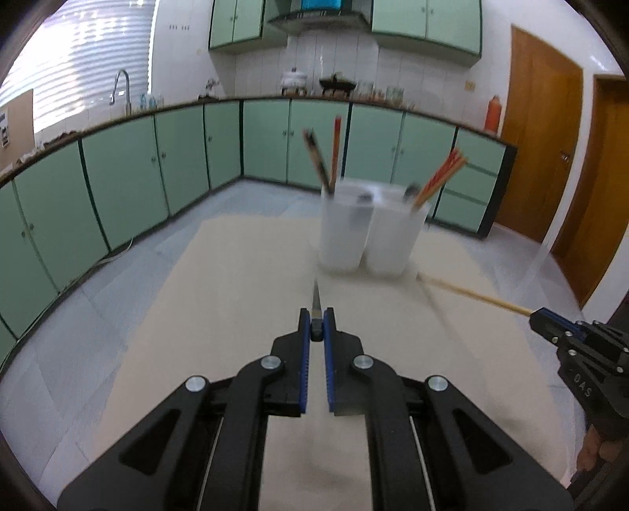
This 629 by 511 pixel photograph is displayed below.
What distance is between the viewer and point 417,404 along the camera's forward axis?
6.2cm

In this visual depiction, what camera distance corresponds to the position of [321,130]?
1.579 m

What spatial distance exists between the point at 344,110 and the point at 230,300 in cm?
158.1

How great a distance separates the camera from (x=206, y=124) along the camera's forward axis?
142.3cm

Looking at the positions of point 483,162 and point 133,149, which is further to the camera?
point 483,162

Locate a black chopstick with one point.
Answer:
(315, 299)

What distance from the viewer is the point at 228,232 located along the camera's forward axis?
17.17 inches

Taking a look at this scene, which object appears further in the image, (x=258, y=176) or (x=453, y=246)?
(x=258, y=176)

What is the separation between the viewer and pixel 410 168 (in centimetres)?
148.6

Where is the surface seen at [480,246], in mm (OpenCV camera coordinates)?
(1212, -85, 1478)

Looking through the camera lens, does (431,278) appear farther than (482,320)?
Yes

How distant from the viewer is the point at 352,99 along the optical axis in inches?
53.80

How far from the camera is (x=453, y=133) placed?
1.222 meters

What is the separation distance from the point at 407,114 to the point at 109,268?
2.046m

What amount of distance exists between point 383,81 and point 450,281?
6.631 feet

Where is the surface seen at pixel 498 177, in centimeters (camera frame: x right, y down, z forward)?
(123.6, -54.8, 122.8)

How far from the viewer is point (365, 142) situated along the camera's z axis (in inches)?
59.56

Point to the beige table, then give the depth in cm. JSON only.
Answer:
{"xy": [236, 299], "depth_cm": 30.8}

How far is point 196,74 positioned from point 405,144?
6.406ft

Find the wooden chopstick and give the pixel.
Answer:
(476, 296)
